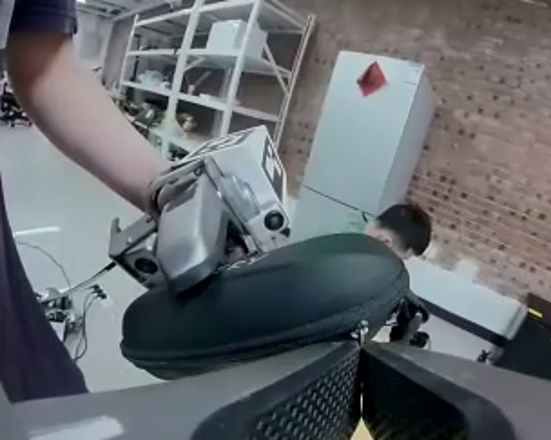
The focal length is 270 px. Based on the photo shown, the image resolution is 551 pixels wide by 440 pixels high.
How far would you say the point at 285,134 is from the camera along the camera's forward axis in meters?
2.45

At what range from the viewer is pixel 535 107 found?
3.498ft

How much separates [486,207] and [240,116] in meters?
2.36

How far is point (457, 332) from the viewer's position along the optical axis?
1.52 metres

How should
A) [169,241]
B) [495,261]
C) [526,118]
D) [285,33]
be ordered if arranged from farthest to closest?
[285,33] → [495,261] → [526,118] → [169,241]

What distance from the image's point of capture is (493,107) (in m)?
1.25

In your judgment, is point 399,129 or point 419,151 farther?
point 419,151

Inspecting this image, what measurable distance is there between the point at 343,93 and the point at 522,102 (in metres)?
1.14

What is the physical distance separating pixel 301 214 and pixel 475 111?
131.5 centimetres

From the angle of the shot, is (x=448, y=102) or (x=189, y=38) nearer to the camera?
(x=448, y=102)

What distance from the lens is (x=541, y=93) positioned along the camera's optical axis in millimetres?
1024

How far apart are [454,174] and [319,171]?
897 mm

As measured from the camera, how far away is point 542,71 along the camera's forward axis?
38.86 inches

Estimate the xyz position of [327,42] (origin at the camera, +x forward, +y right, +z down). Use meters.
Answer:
(2.042, 0.359, -1.508)

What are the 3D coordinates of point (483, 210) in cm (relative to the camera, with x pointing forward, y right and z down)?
(139.6, 129.4, -4.4)

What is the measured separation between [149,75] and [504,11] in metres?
3.63

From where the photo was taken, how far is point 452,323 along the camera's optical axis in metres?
1.59

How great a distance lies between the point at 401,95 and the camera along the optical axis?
45.41 inches

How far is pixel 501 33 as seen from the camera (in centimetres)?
111.9

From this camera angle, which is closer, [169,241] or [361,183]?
[169,241]

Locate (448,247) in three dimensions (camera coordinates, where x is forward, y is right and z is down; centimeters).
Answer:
(158.6, 114.4, 20.2)

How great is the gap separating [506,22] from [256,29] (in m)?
1.77

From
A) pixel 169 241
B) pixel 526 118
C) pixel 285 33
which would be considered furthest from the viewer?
pixel 285 33
